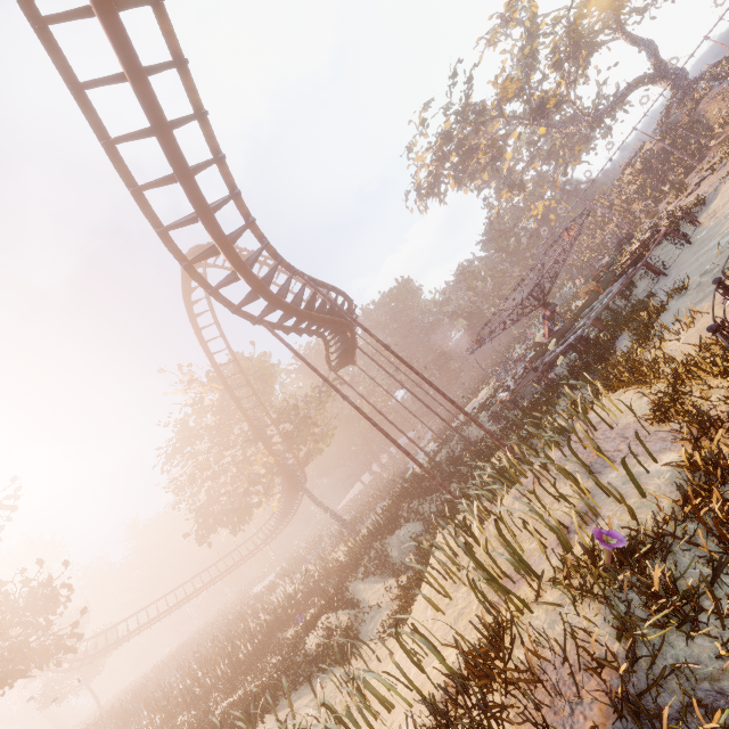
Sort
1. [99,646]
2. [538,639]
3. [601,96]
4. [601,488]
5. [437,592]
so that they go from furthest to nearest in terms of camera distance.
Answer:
1. [601,96]
2. [99,646]
3. [437,592]
4. [601,488]
5. [538,639]

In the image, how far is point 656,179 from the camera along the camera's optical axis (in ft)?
116

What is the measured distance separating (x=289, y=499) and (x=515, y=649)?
32947mm

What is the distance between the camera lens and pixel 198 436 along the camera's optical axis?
29.5 metres

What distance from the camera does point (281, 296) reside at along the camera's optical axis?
11.6 meters

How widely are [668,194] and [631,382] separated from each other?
3519cm

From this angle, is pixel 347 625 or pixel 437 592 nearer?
pixel 437 592

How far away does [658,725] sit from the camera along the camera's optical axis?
2.88m

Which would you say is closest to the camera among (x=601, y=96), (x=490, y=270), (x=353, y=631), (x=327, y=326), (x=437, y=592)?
(x=437, y=592)

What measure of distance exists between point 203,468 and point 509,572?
85.2 ft

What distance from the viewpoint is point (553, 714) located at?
3.38 metres

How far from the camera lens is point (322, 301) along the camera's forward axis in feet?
45.9

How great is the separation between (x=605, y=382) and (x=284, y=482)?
2998 cm

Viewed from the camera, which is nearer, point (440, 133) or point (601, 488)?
point (601, 488)

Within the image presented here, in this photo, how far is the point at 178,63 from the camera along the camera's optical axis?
7414 mm

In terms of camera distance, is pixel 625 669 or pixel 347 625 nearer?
pixel 625 669

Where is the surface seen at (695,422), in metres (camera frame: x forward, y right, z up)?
(5.64, 5.12, -0.89)

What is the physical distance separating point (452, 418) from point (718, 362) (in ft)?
114

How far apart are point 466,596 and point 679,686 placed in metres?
4.71

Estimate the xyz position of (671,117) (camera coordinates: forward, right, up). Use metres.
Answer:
(36.50, 30.74, 24.69)

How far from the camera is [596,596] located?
13.5 ft

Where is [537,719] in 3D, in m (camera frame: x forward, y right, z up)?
(3.47, 1.64, -3.38)

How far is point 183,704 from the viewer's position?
1944 cm
